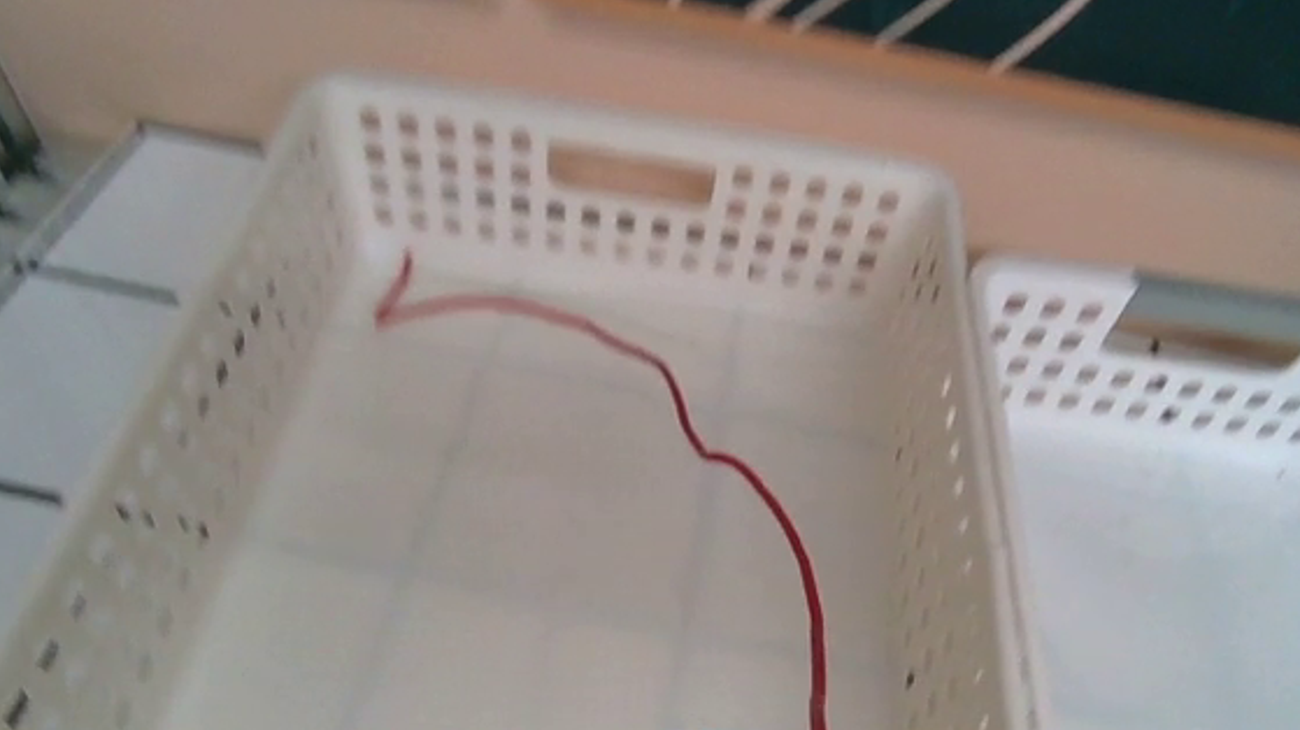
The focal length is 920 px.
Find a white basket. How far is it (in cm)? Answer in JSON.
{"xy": [798, 294], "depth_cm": 40.6}
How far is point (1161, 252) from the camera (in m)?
0.411
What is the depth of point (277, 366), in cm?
34.1
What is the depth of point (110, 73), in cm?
41.9
